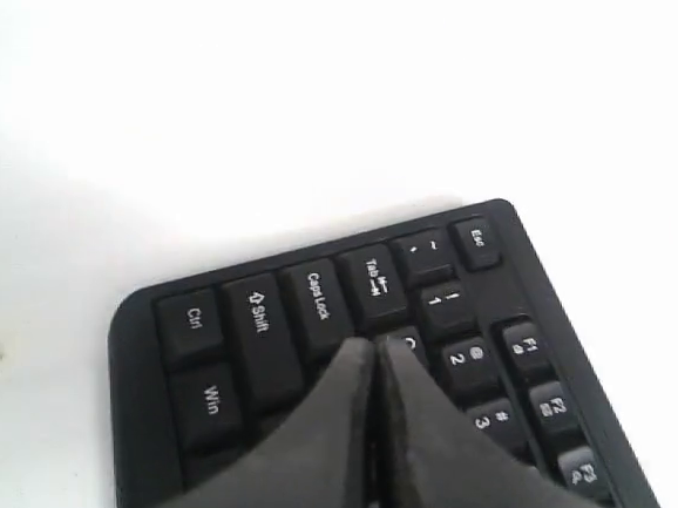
how much to nudge the hand left or right for the keyboard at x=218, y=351
left 4.5 cm

Ignoring left-right and up-down, how far ahead of the fingers along the gripper's axis is the keyboard?
5.0 cm

